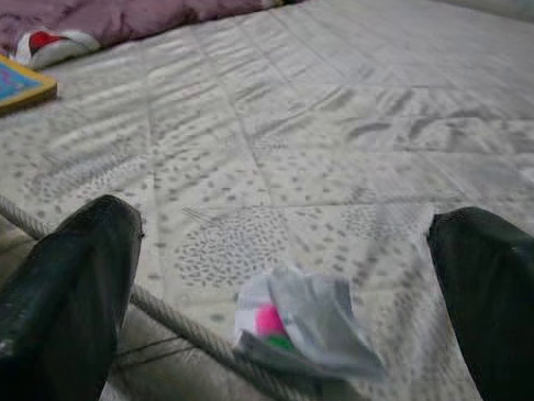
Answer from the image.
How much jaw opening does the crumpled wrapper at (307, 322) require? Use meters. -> Just about 0.055 m.
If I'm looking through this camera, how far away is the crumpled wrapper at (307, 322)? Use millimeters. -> Looks like 246 mm.
